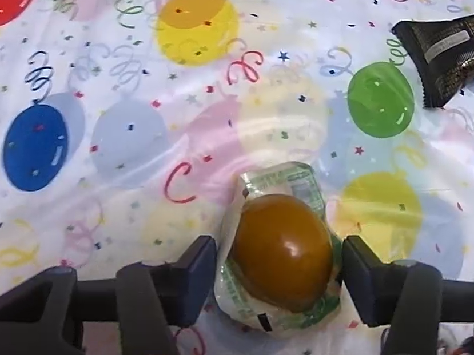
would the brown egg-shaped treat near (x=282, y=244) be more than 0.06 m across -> No.
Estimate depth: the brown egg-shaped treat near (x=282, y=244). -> 14.0 cm.
